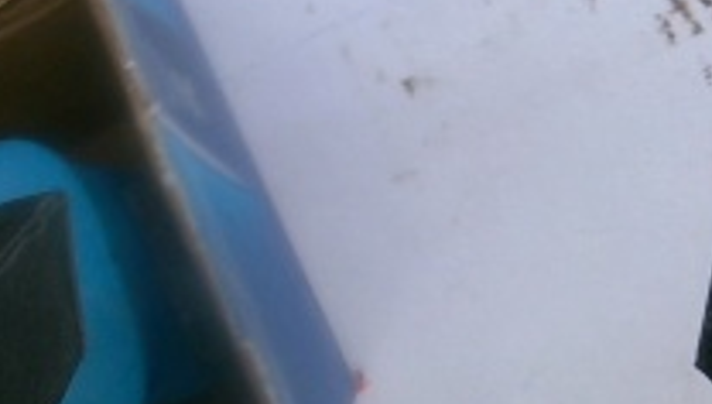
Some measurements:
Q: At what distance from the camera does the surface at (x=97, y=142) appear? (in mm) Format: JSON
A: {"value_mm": 307}
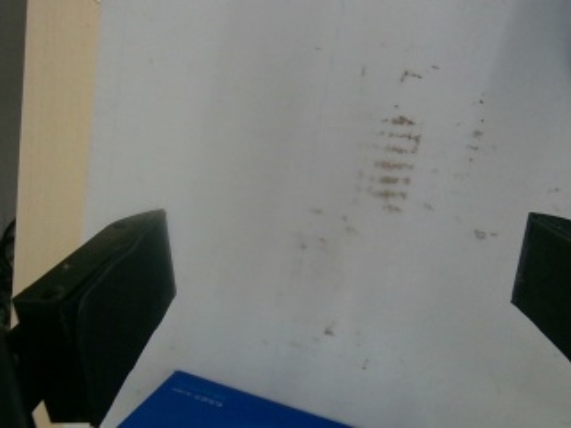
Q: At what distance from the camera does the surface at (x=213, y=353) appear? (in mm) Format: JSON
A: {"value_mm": 356}
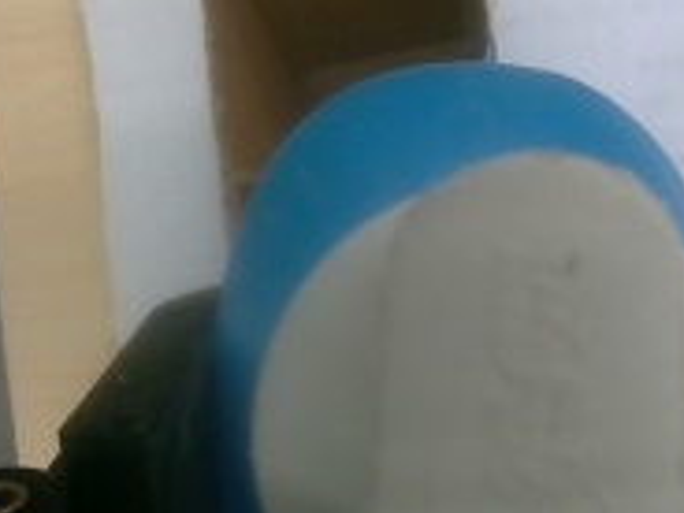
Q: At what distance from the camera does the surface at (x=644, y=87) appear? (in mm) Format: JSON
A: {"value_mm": 425}
